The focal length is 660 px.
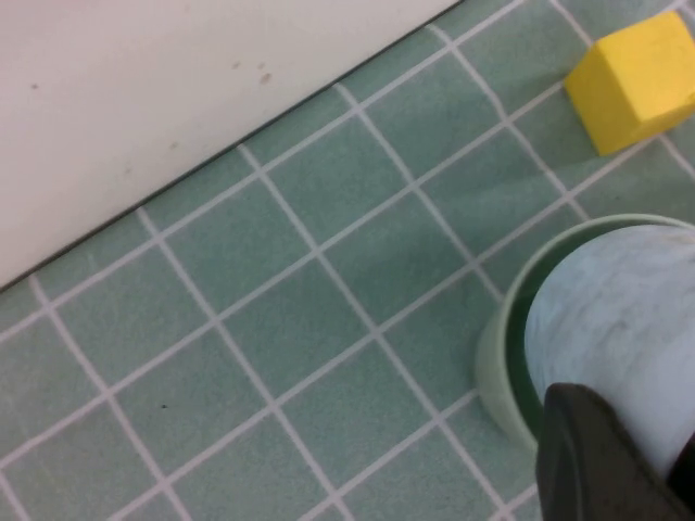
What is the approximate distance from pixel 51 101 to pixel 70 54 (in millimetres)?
20

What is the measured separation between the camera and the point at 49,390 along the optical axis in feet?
0.87

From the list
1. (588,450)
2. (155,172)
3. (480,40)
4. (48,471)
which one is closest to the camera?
(588,450)

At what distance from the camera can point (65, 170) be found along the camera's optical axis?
255 millimetres

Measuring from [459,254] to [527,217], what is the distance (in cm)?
3.4

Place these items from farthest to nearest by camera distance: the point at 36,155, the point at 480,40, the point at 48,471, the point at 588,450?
the point at 480,40 > the point at 48,471 > the point at 36,155 > the point at 588,450

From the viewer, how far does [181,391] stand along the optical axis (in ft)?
0.87

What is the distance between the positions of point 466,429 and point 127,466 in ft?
0.44

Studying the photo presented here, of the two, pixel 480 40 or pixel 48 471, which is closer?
pixel 48 471

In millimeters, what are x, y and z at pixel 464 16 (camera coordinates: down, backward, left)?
(-118, -312, -53)

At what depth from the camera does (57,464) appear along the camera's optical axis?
25.8 centimetres

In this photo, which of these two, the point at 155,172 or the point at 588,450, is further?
the point at 155,172

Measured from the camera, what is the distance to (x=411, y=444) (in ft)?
0.86

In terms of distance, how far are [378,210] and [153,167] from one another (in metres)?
0.10

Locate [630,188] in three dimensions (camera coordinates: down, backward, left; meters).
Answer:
(-0.035, -0.293, -0.123)

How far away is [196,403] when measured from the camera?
26.5cm

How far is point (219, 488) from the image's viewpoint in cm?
25.8

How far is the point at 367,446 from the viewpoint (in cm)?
26.3

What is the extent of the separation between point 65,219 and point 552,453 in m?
0.23

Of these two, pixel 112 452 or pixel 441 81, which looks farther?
pixel 441 81

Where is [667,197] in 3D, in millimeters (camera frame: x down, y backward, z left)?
(-31, -293, -139)

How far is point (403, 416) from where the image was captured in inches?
10.49

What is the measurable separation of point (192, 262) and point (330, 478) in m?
0.10
